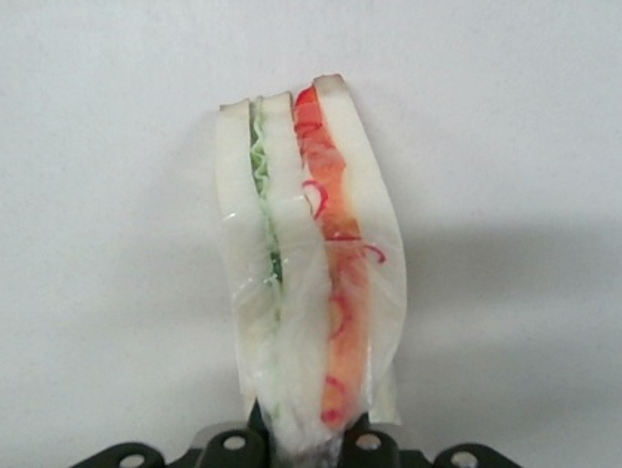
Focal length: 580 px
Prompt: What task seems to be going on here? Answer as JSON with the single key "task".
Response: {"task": "gripping a wrapped sandwich"}

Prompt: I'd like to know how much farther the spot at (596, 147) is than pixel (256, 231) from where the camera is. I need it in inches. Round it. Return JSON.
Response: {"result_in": 2}

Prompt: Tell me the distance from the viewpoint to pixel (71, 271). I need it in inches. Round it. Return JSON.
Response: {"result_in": 9}

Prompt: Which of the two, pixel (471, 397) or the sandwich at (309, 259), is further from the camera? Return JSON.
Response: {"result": "pixel (471, 397)"}

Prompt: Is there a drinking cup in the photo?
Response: No, there isn't.

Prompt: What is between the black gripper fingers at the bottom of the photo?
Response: The end of a wrapped sandwich

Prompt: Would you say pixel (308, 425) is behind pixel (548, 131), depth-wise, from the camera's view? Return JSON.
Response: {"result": false}

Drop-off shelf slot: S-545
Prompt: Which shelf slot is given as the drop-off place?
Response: The drop-off shelf slot is S-545.

